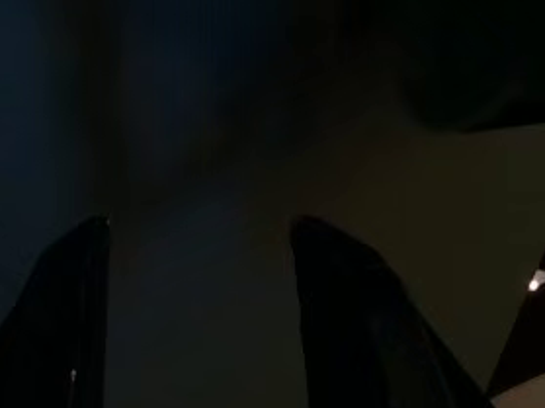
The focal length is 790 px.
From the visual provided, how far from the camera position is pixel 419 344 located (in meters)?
0.084

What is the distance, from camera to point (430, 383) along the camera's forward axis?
0.261 feet

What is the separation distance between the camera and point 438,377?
8.1cm

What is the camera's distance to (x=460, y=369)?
0.086m

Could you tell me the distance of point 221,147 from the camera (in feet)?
0.607

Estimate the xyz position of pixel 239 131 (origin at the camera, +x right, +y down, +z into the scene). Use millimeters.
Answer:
(-8, -17, 187)

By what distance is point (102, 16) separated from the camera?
0.143m

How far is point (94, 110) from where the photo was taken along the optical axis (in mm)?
154

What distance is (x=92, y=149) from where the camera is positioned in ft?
0.518

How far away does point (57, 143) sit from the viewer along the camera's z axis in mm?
151
